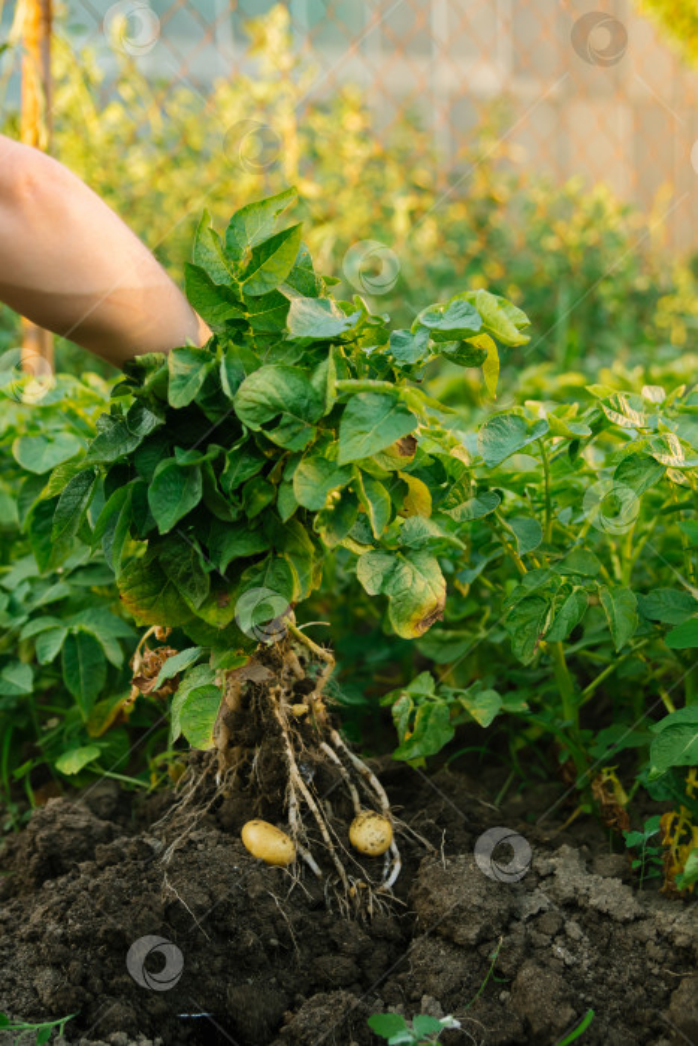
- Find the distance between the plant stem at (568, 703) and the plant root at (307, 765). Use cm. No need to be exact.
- Somewhere around 24cm.
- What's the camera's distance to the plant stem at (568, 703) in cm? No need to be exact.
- Roughly 135cm.
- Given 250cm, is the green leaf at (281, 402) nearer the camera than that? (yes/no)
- Yes.
